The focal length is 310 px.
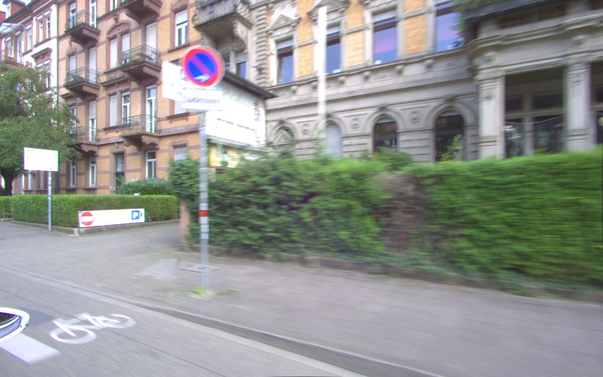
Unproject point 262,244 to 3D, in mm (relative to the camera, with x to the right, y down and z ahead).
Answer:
(-832, 1013, 6510)

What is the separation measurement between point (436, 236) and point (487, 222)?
2.60ft

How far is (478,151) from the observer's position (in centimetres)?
988

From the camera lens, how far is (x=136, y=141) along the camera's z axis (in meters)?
18.0

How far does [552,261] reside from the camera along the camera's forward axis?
421cm

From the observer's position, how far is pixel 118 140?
19.2m

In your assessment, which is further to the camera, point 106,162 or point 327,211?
point 106,162

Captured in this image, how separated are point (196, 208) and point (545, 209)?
22.2ft

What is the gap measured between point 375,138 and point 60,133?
18.0 m

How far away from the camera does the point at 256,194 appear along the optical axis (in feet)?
21.2

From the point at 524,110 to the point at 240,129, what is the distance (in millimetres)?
8618

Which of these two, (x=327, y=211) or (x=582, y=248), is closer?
(x=582, y=248)

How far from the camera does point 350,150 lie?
11971 mm

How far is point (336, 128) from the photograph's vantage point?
1260cm

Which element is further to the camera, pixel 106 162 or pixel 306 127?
pixel 106 162

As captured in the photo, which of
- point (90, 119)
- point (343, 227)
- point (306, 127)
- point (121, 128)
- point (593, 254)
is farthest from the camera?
point (90, 119)

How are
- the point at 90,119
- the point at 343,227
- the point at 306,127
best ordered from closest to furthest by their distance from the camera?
the point at 343,227 < the point at 306,127 < the point at 90,119

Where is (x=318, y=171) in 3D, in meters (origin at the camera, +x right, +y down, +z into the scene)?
(0.31, -0.41, 5.92)

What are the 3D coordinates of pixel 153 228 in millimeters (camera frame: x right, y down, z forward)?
(-6036, 1333, 12519)

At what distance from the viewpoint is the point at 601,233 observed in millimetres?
3946

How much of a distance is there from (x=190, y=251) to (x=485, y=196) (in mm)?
6361

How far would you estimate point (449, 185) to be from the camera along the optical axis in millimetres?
4869

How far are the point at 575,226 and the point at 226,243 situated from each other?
20.2 feet
